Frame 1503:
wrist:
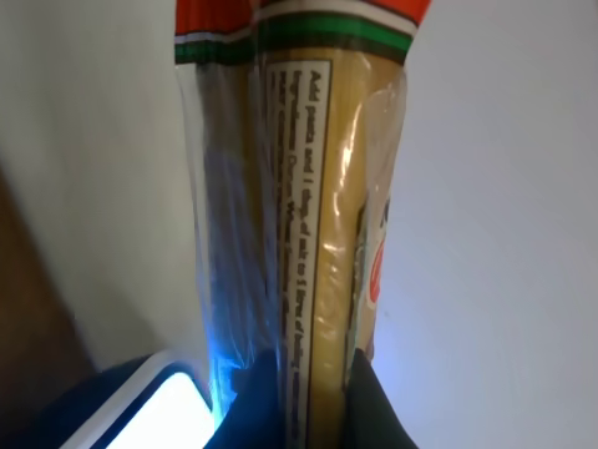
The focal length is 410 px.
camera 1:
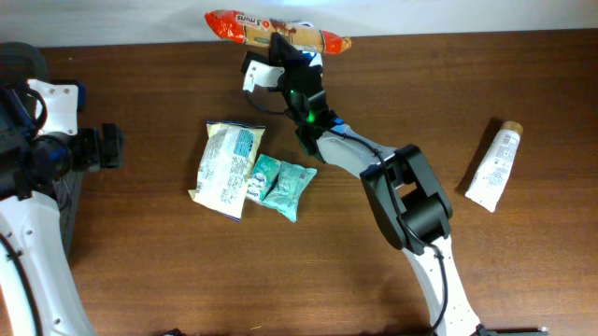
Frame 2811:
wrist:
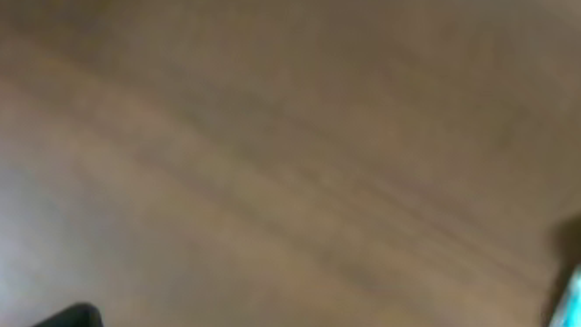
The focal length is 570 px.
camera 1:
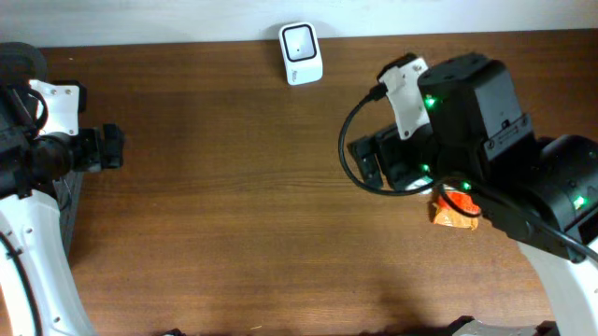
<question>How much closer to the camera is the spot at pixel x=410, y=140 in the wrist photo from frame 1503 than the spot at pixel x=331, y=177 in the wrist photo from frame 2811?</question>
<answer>282 mm</answer>
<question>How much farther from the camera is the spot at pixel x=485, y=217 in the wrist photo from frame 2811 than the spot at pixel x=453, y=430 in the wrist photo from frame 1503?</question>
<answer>237 mm</answer>
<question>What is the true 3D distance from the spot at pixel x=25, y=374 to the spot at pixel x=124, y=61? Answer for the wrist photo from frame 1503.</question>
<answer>198 mm</answer>
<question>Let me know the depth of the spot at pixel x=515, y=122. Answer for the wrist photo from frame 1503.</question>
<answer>229 mm</answer>
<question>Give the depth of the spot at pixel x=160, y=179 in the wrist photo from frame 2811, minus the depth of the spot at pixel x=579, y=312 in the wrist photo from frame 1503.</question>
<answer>308 mm</answer>
